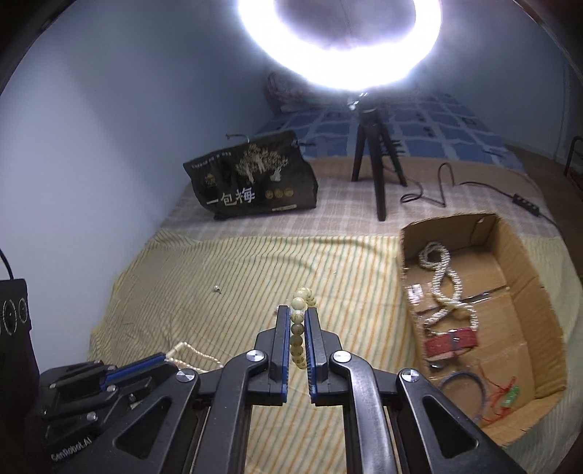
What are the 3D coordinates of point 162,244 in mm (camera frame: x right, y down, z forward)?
(-311, -21, 468)

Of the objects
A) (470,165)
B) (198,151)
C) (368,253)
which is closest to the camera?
(368,253)

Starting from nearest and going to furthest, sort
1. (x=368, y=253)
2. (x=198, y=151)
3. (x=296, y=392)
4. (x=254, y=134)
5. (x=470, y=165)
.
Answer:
(x=296, y=392), (x=368, y=253), (x=470, y=165), (x=198, y=151), (x=254, y=134)

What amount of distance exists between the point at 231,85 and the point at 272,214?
0.711 m

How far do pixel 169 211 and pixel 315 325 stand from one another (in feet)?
2.036

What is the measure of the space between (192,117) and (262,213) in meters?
0.478

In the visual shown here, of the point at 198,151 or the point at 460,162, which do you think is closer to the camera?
the point at 460,162

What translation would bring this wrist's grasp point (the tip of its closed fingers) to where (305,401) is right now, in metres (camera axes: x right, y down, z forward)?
(0.012, 0.125, 0.077)

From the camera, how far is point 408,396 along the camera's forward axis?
2.18 inches

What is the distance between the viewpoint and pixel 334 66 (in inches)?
8.67

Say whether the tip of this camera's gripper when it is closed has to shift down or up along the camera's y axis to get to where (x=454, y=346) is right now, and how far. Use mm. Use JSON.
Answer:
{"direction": "down", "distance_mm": 45}

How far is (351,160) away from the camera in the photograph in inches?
19.15

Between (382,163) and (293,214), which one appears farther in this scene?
(293,214)

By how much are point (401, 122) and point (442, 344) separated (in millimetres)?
765

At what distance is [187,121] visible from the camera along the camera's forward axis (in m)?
0.568

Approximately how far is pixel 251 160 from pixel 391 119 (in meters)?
0.634

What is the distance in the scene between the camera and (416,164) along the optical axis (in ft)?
1.371

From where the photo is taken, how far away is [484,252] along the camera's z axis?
23.7 centimetres

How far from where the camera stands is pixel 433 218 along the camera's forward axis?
0.760 feet

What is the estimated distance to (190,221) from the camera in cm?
50.3

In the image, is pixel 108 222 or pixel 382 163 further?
pixel 108 222

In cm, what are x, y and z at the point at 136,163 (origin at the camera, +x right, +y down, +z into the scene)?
(-40.9, -23.5, 44.4)

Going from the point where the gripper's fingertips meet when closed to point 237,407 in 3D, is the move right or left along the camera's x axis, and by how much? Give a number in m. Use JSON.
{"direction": "left", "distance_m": 0.018}

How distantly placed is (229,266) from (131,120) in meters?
0.486

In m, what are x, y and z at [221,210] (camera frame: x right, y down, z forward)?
(-0.149, -0.089, 0.442)

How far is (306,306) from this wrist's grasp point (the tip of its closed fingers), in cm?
0.9

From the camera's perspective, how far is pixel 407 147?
505 millimetres
